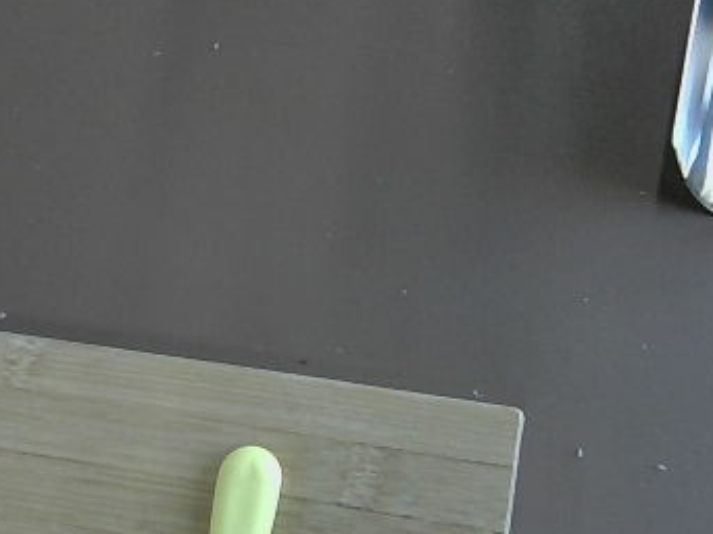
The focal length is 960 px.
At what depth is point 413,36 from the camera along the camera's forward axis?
1.216 ft

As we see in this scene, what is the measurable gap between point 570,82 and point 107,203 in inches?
7.24

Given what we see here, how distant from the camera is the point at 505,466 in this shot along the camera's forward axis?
1.079 ft

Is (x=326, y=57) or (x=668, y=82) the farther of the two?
(x=326, y=57)

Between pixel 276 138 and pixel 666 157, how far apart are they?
14.7cm

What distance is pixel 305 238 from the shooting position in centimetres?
36.7

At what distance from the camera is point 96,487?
1.155ft

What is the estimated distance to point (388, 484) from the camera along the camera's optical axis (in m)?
0.335

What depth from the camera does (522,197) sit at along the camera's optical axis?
0.355 metres

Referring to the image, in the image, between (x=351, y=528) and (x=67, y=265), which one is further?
(x=67, y=265)

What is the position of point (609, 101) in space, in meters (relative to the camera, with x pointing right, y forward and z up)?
(0.094, 0.354, 0.062)

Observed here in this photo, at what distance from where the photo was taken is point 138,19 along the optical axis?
39.1cm

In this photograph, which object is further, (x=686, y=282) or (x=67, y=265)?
(x=67, y=265)

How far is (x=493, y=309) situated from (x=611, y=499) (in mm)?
79

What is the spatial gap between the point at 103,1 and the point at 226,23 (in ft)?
0.171

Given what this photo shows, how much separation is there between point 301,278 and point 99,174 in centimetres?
9.1

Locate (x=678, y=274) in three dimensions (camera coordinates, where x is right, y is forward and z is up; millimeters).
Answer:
(117, 342, -3)

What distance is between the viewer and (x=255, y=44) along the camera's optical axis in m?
0.381

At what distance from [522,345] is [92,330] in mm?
163

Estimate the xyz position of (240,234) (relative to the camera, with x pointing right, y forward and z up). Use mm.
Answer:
(-44, 372, 12)

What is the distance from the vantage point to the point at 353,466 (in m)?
0.338
